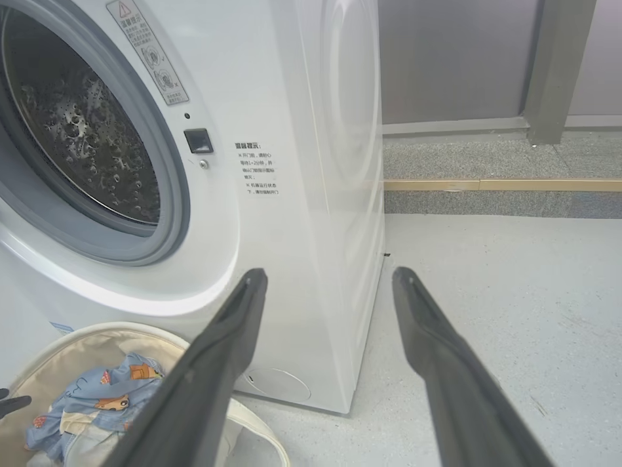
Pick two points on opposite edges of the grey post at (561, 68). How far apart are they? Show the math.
Physical span ≈ 12.9 cm
Edges: (534, 64), (579, 71)
Apparent span = √((579 - 534)² + (71 - 64)²) = 46 px
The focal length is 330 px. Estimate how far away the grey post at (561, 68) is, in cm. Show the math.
Distance = focal length · physical span / apparent span = 330 · 12.9 / 46 = 92.5 cm
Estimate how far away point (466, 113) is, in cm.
112.9
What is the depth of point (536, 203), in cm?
87.5
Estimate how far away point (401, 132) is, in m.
1.15
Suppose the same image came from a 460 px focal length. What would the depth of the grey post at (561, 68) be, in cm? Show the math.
Distance = focal length · physical span / apparent span = 460 · 12.9 / 46 = 129.0 cm
